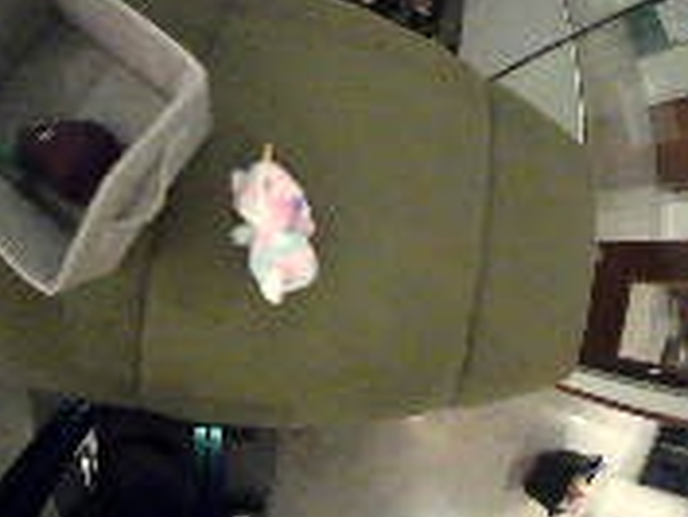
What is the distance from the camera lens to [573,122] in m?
1.59

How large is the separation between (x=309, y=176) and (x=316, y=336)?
0.759 feet

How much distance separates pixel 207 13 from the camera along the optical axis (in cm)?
33.1

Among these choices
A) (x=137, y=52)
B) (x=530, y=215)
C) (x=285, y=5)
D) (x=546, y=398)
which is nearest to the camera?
(x=137, y=52)

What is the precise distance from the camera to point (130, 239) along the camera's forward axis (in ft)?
1.01

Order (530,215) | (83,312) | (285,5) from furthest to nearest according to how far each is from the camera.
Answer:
(530,215), (285,5), (83,312)

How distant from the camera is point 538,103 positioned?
1.90 metres

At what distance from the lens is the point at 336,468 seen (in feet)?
3.25

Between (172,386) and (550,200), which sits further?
(550,200)

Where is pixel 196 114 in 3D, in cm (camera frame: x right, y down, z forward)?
(-15.0, -14.2, 25.3)

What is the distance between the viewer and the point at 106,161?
0.828 feet

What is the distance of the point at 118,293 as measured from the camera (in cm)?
32.4

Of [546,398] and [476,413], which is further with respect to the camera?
[546,398]

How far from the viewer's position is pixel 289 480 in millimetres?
927

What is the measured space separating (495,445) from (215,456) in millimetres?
1555

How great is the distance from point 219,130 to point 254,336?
0.940ft

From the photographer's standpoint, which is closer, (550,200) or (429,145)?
(429,145)

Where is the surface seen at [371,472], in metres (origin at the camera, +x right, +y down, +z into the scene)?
(0.108, 0.879, 1.047)

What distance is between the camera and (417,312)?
48.9cm

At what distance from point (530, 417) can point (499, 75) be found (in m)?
1.80

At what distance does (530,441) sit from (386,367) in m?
1.76

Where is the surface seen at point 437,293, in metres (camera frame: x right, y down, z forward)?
(0.165, 0.063, 0.504)

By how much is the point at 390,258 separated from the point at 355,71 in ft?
1.03
